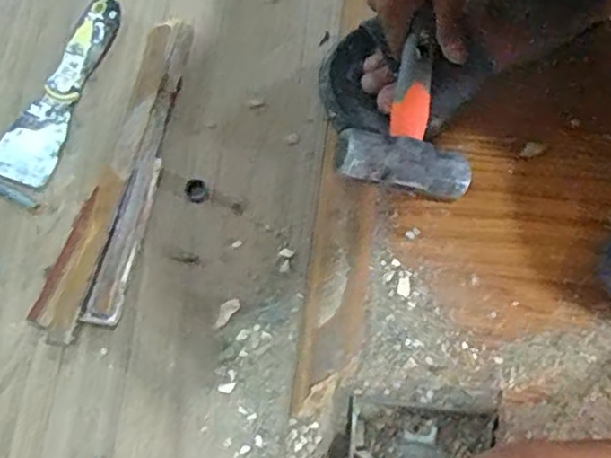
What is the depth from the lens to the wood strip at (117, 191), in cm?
55.2
